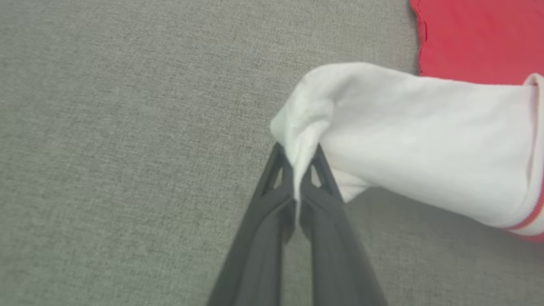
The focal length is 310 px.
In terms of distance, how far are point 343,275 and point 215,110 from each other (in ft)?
0.457

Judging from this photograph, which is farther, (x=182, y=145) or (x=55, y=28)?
(x=55, y=28)

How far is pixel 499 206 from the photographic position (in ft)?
0.350

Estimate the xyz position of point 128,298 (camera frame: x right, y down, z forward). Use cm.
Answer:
(-6.1, 6.2, 14.5)

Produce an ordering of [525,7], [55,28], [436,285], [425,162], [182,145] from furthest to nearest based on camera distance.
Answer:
[525,7]
[55,28]
[182,145]
[436,285]
[425,162]

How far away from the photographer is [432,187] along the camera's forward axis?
0.106 metres

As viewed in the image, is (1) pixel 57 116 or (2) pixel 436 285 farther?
(1) pixel 57 116

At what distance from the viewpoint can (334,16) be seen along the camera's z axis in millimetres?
231

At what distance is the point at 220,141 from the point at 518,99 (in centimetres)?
14.2

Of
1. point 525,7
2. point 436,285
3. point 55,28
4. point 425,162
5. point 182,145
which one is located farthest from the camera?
point 525,7

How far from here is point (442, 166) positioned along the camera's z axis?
104 millimetres

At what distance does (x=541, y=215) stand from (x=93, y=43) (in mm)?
255

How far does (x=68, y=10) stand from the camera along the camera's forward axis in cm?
22.2

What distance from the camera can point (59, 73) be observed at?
0.194 m

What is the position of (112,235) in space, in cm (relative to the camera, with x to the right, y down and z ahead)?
(-7.2, 3.7, 15.4)

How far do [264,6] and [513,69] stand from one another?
0.647 feet

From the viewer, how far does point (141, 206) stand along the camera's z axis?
16.0 centimetres

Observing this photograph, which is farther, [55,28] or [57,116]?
[55,28]

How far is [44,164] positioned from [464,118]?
7.65 inches

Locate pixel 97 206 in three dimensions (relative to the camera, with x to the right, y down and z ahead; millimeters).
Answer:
(-82, 25, 159)

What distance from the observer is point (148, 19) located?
8.63 inches

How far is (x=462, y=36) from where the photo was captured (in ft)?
0.745

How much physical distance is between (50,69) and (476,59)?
0.944 ft
